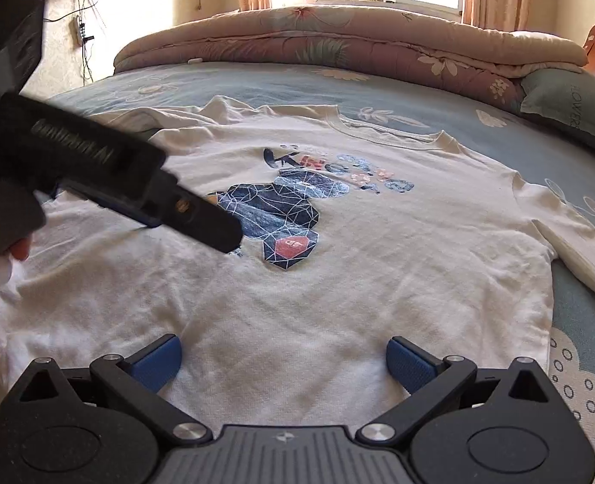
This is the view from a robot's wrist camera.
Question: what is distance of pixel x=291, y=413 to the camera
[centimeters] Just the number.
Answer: 11.9

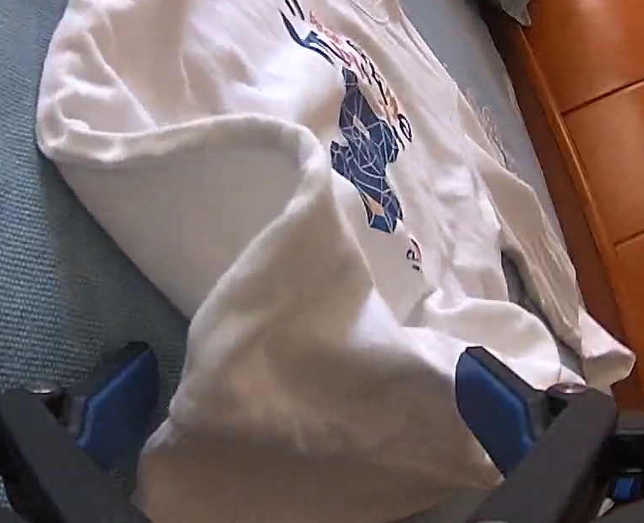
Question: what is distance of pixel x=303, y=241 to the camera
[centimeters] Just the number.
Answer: 13.2

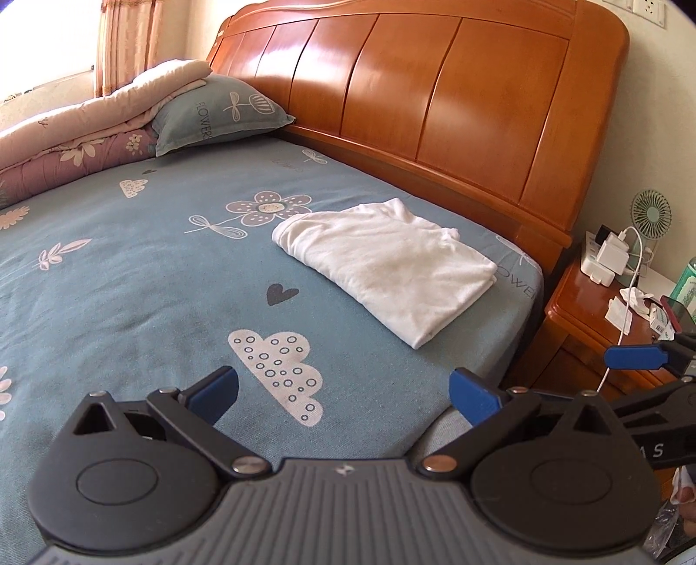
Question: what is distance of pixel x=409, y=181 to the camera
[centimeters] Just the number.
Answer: 70.6

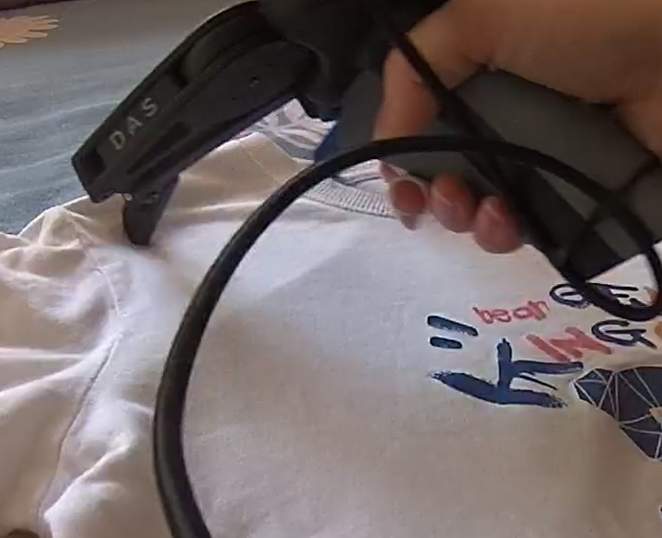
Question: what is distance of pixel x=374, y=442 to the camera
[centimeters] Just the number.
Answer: 19.6

